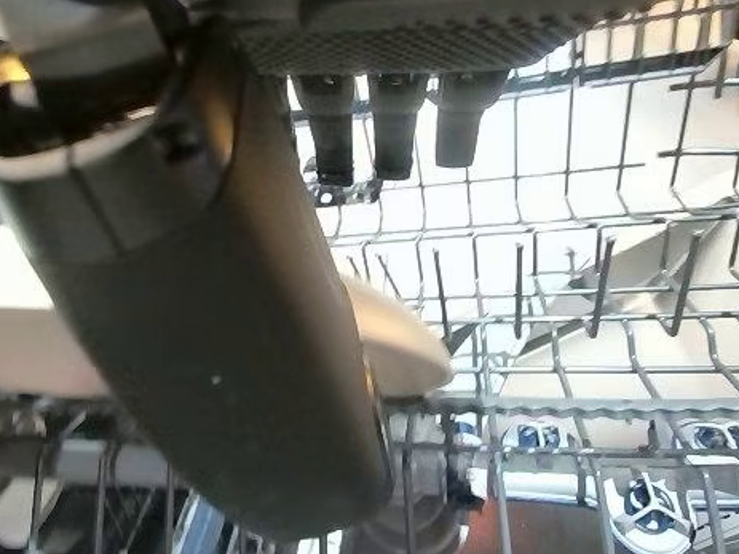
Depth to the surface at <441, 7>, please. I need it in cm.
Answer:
6.1 centimeters
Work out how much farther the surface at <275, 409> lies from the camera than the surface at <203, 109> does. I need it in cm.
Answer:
3.0 centimeters
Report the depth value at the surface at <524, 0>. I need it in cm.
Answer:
6.0 centimeters
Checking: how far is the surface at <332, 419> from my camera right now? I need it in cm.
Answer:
8.5 centimeters
